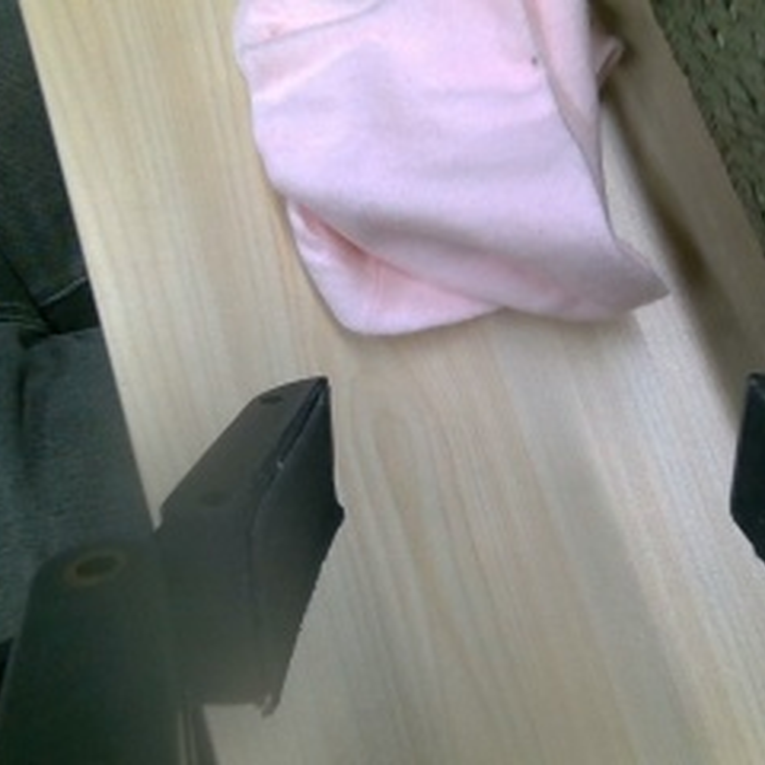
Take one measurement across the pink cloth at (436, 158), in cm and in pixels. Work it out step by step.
Physical size ≈ 8.6 cm
Edges: (268, 171), (599, 146)
Apparent size = √((599 − 268)² + (171 − 146)²) = 332 px
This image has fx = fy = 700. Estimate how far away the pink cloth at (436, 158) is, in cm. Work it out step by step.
Distance from the camera = focal length × physical size ÷ apparent size = 700 × 8.6 ÷ 332 = 18.1 cm
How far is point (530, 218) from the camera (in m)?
0.153
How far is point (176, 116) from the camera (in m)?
0.212
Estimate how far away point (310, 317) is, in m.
0.201
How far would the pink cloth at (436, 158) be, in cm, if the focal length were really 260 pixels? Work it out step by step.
Distance from the camera = focal length × physical size ÷ apparent size = 260 × 8.6 ÷ 332 = 6.7 cm
